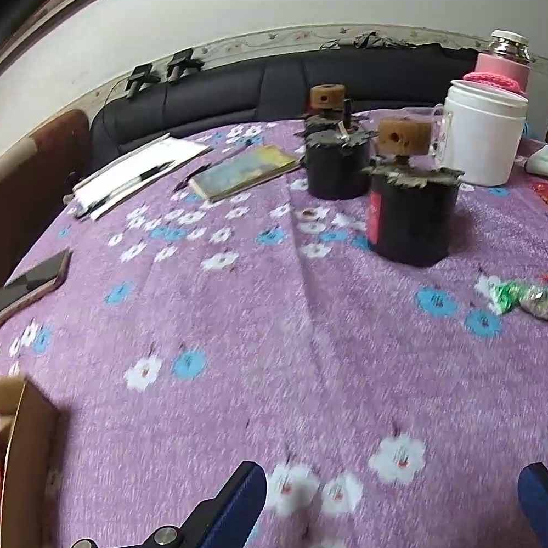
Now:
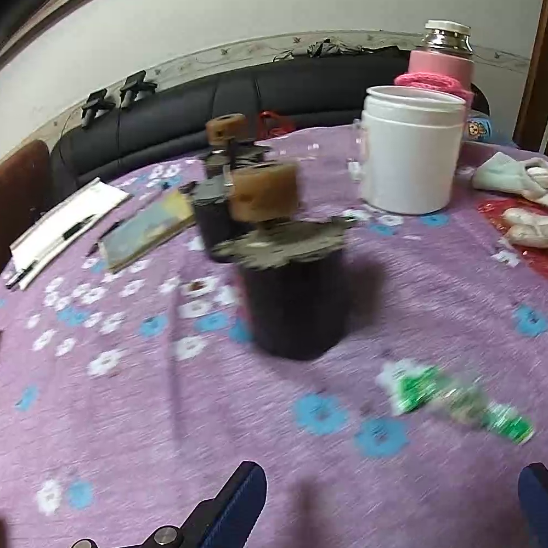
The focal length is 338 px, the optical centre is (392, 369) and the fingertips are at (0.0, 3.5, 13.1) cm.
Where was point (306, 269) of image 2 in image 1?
[438, 192]
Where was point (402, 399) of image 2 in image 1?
[496, 299]
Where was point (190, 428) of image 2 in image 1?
[323, 305]
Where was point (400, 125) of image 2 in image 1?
[478, 112]
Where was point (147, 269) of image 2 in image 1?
[249, 200]
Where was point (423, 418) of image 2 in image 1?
[512, 315]
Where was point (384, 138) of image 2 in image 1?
[465, 121]
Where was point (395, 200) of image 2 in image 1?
[469, 172]
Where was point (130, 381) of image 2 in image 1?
[253, 272]
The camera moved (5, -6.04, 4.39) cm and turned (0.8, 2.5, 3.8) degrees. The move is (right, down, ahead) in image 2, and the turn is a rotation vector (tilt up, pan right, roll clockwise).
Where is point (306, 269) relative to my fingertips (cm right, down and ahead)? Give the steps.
Same point in image 1: (438, 192)
Lens distortion: too large to triangulate
Depth by eye: about 14.0 cm
Right of the camera: about -3.8 cm
Down from the camera: about -4.4 cm
Offset = (right, down, depth) - fingertips = (-3.8, -4.4, 14.0) - (0.0, 3.5, 13.1) = (-3.8, -7.9, 0.9) cm
Would closing now pinch that exact spot? no
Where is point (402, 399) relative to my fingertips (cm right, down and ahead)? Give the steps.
Same point in image 1: (496, 299)
Lens distortion: small
With the camera's turn undone = (496, 299) rotated by (-0.8, -2.5, -3.8) degrees = (475, 299)
Parallax in y = 299 - 399 = -100 px
Pixels from centre = 299 - 369 = -70 px
Depth = (focal length * move down - pixels from centre * move ahead) / parallax = (338 * (-6.04) - (-70) * 4.39) / (-100) = (-2041.52 - (-307.3)) / (-100) = -1734.22 / (-100) = 17.3 cm
Right of the camera = (x - centre x) * depth / focal length = (402 - 392) * 17.3 / 338 = 0.5 cm
Down from the camera = (y - centre y) * depth / focal length = (399 - 369) * 17.3 / 338 = 1.5 cm
Offset = (right, down, depth) - fingertips = (0.5, 1.5, 17.3) - (0.0, 3.5, 13.1) = (0.5, -2.0, 4.2) cm
Would closing now pinch that exact spot? no
